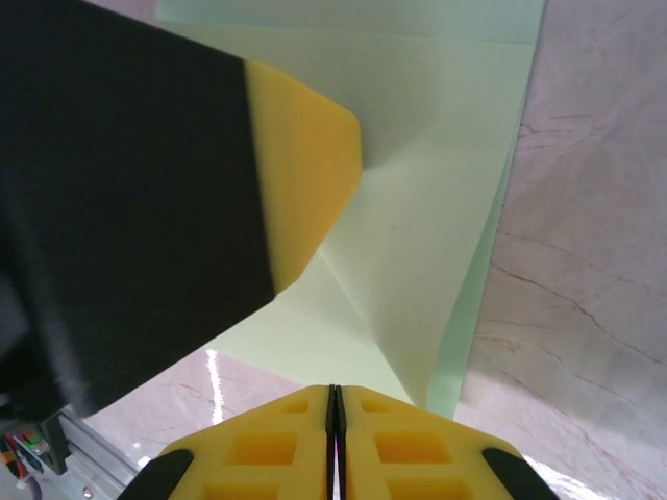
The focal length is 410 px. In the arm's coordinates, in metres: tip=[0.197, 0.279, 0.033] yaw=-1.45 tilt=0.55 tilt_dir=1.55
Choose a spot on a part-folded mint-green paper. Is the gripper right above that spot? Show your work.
Part-folded mint-green paper: pixel (378, 317)
Going straight down, the gripper lands at: (381, 348)
Gap right in the image ≈ -0.002 m
Gap up in the image ≈ 0.010 m
Image right, in the arm's axes = (cos(yaw), sin(yaw)) = (cos(-1.45), sin(-1.45)) = (0.121, -0.993)
Image up, in the arm's axes = (-sin(yaw), cos(yaw)) = (0.993, 0.121)
Move = gap right × image right + gap up × image up = -0.002 × (0.121, -0.993) + 0.010 × (0.993, 0.121) = (0.010, 0.003) m
Target = tip + move = (0.197, 0.279) + (0.010, 0.003) = (0.207, 0.282) m
Distance to move = √(0.010² + 0.003²) = 0.010 m
Lined up (within 0.02 m)? 0.010 < 0.02, so yes
